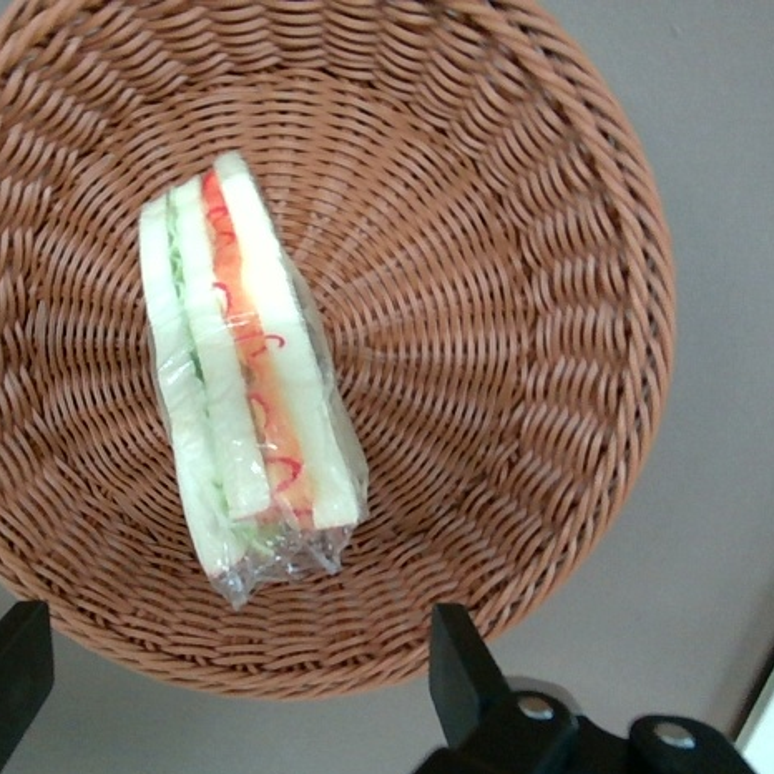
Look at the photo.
**Do you know how far the fingertips are from the sandwich at (249, 374), in centimetres?**
7.0

